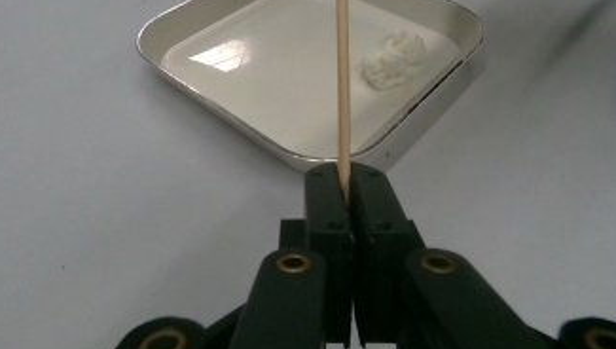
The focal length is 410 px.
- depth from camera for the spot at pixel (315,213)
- approximately 8.3 centimetres
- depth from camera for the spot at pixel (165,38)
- approximately 23.4 centimetres
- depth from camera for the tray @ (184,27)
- approximately 24.1 centimetres
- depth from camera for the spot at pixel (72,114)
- approximately 20.8 centimetres
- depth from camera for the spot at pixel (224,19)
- approximately 25.8 centimetres
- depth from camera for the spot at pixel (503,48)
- approximately 24.6 centimetres
